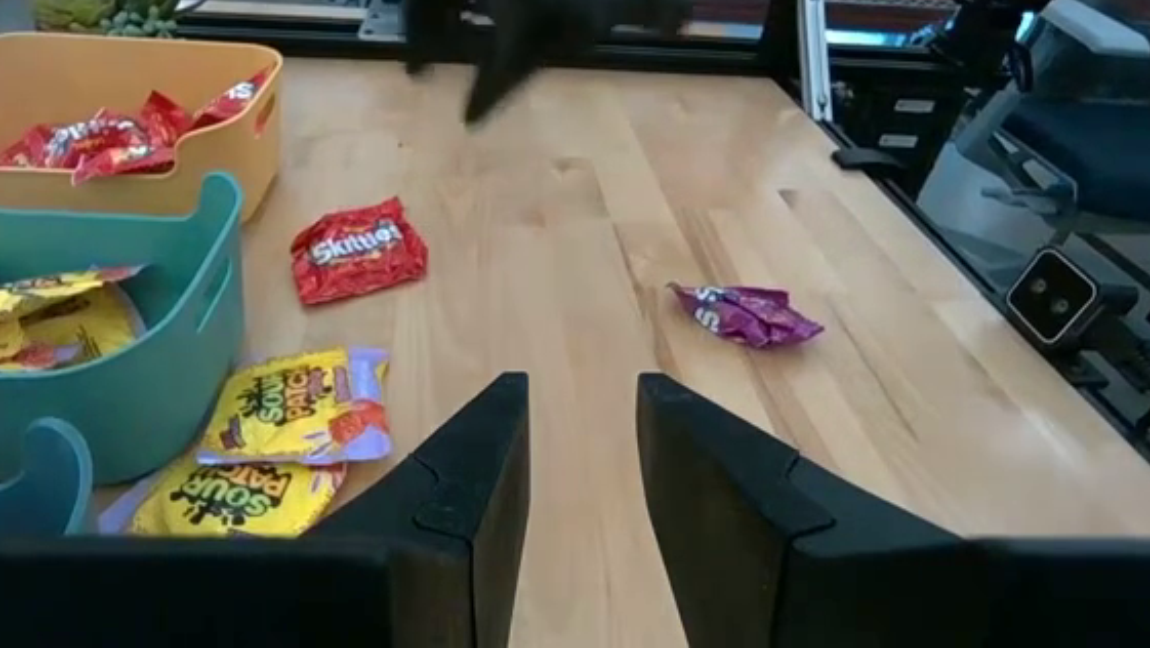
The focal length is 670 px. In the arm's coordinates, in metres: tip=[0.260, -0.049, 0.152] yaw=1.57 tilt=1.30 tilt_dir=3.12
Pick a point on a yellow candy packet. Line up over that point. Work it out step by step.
Yellow candy packet: pixel (263, 501)
Where the gripper would land: below the image
Offset right in the image: about -0.106 m
Offset up in the image: about 0.083 m
Image right, in the arm's axes = (cos(yaw), sin(yaw)) = (cos(1.57), sin(1.57)) = (0.001, 1.000)
Image up, in the arm's axes = (-sin(yaw), cos(yaw)) = (-1.000, 0.001)
Move = offset right * image right + offset up * image up = -0.106 * (0.001, 1.000) + 0.083 * (-1.000, 0.001) = (-0.083, -0.106) m
Target = tip + move = (0.260, -0.049) + (-0.083, -0.106) = (0.177, -0.155) m
Length of the move = sqrt((-0.083)^2 + (-0.106)^2) = 0.135 m
Already lined up (within 0.02 m)? 0.135 >= 0.02, so no
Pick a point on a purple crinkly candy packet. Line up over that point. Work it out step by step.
Purple crinkly candy packet: pixel (745, 312)
Where the gripper would land: below the image
Offset right in the image: about 0.117 m
Offset up in the image: about 0.217 m
Image right, in the arm's axes = (cos(yaw), sin(yaw)) = (cos(1.57), sin(1.57)) = (0.001, 1.000)
Image up, in the arm's axes = (-sin(yaw), cos(yaw)) = (-1.000, 0.001)
Move = offset right * image right + offset up * image up = 0.117 * (0.001, 1.000) + 0.217 * (-1.000, 0.001) = (-0.217, 0.117) m
Target = tip + move = (0.260, -0.049) + (-0.217, 0.117) = (0.043, 0.068) m
Length of the move = sqrt((-0.217)^2 + 0.117^2) = 0.247 m
Already lined up (within 0.02 m)? 0.247 >= 0.02, so no
